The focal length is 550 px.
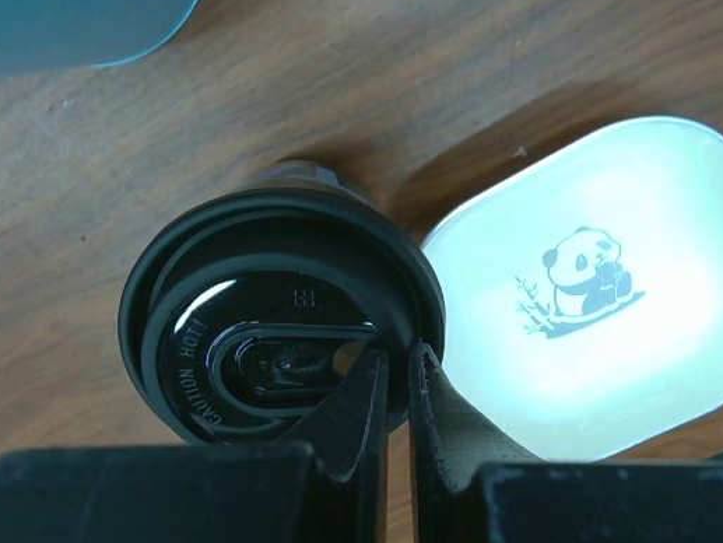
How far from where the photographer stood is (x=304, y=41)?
0.702ft

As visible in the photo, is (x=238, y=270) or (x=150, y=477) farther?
(x=238, y=270)

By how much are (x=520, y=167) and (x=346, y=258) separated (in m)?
0.126

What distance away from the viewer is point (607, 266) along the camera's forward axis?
0.244 metres

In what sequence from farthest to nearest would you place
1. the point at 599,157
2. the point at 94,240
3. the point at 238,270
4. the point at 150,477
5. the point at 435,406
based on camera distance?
1. the point at 94,240
2. the point at 599,157
3. the point at 238,270
4. the point at 435,406
5. the point at 150,477

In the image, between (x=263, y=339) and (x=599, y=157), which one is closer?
(x=263, y=339)

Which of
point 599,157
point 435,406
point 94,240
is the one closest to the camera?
point 435,406

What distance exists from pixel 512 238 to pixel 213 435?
149mm

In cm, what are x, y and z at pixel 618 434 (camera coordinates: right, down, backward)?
(12.0, 7.6, -24.5)

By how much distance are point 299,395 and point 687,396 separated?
18.4 centimetres

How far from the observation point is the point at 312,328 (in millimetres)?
140

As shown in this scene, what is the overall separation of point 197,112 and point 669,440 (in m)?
0.288

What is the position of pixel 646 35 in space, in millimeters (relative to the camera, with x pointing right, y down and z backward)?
(111, -92, -207)

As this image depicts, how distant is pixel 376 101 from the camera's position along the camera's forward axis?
22.2cm

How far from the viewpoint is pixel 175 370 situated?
0.145 metres

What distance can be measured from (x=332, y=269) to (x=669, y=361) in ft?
0.622

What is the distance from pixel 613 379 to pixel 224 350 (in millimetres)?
193

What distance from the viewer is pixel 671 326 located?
0.247 m

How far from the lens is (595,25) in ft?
0.679

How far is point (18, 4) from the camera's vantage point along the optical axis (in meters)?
0.113

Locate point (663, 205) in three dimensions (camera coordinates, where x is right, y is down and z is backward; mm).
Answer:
(131, -29, -229)

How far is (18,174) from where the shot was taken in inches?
9.44

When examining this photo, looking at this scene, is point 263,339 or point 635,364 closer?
point 263,339
